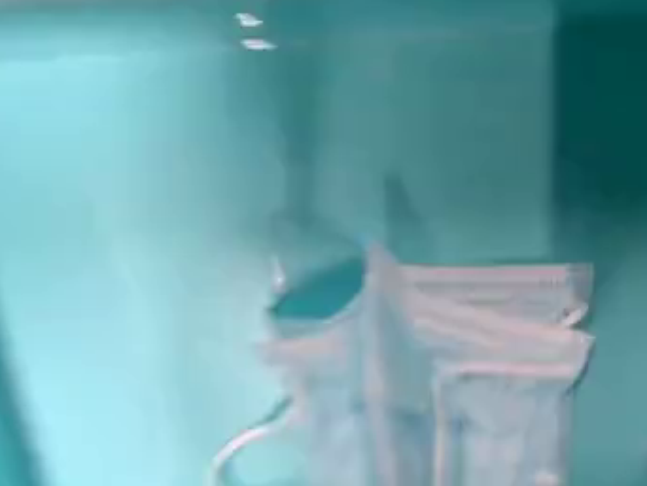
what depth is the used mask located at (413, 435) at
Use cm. ~22.6 cm
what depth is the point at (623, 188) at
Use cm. ~20.4 cm
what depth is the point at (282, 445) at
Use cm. ~23.6 cm
